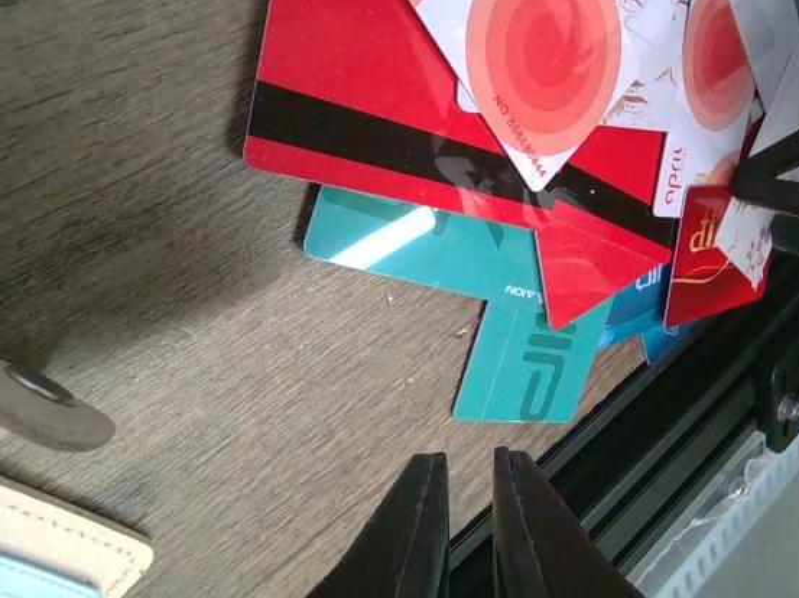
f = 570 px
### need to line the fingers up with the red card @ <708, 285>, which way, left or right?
Right.

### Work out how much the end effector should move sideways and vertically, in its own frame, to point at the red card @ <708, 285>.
9.7 cm right, then 2.8 cm down.

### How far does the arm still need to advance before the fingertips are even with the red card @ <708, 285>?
13.7 cm.

